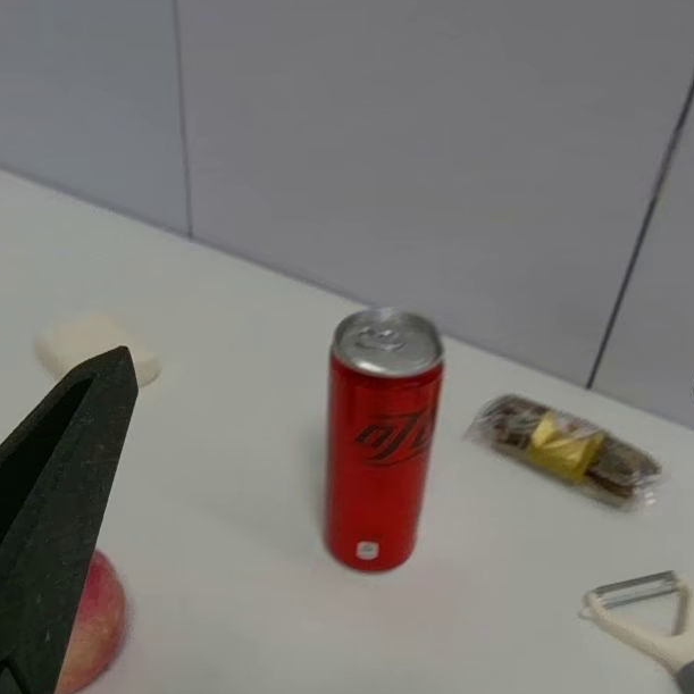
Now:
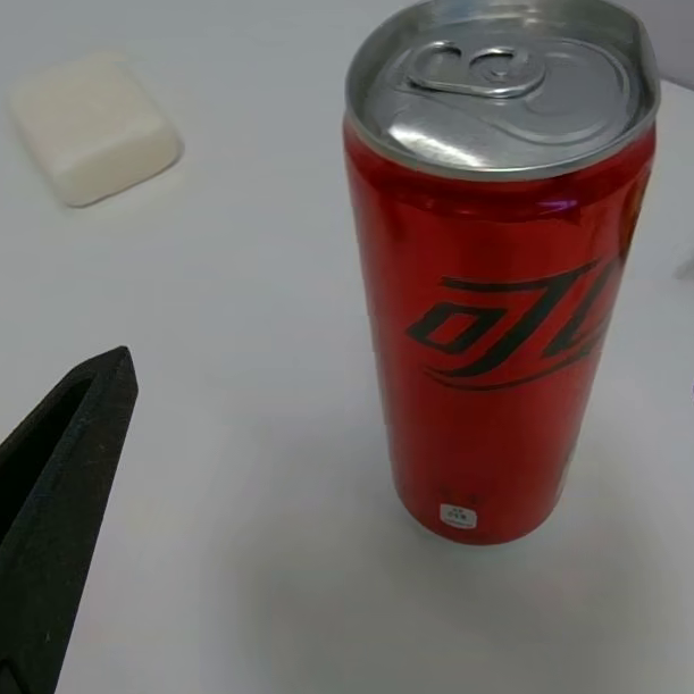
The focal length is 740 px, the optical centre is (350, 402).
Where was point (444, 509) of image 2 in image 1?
[360, 546]
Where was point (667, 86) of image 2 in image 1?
[448, 344]
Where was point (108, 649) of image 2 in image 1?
[170, 645]
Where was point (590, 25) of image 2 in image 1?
[415, 326]
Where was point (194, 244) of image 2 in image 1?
[177, 426]
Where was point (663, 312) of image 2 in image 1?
[457, 456]
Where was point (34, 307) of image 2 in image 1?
hidden
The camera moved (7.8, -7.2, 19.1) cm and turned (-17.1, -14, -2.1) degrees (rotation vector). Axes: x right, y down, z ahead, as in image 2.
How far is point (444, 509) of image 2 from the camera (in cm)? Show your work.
Match in image 1: (360, 546)
Lens distortion: small
Without the rotation = (360, 546) rotated by (17.1, 14, 2.1) degrees = (544, 327)
Parallax in y = 327 - 509 = -182 px
Pixels from centre = 327 - 402 = -75 px
Depth = (focal length · move down - pixels from centre · move ahead) / parallax = (740 · (-7.2) - (-75) · 19.1) / (-182) = (-5328 - (-1432.5)) / (-182) = -3895.5 / (-182) = 21.4 cm
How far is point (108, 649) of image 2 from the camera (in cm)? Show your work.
Match in image 1: (170, 645)
Lens distortion: small
Without the rotation = (170, 645) rotated by (17.1, 14, 2.1) degrees = (355, 409)
Parallax in x = 355 - 108 = 247 px
Pixels from centre = 355 - 350 = 5 px
Depth = (focal length · move right - pixels from centre · move ahead) / parallax = (740 · 7.8 - 5 · 19.1) / 247 = (5772 - 95.5) / 247 = 5676.5 / 247 = 23.0 cm
